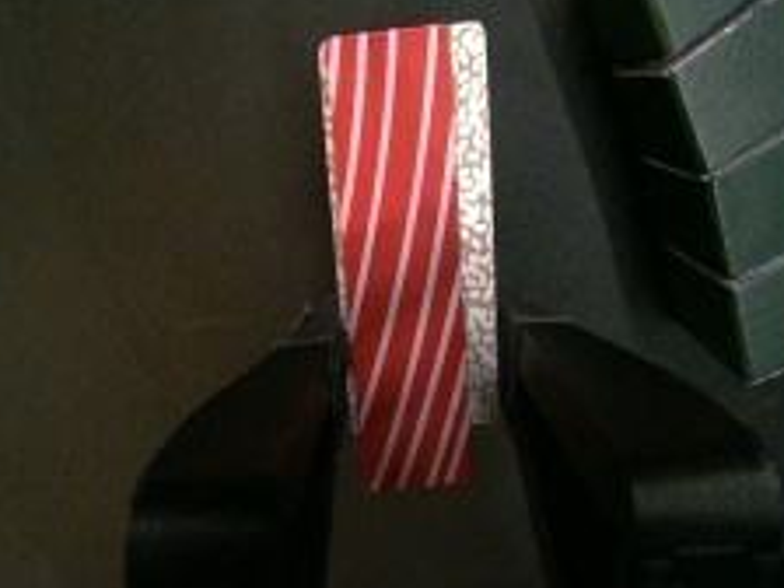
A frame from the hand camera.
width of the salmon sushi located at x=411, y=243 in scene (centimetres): 3.3
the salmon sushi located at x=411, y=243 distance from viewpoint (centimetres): 11.6
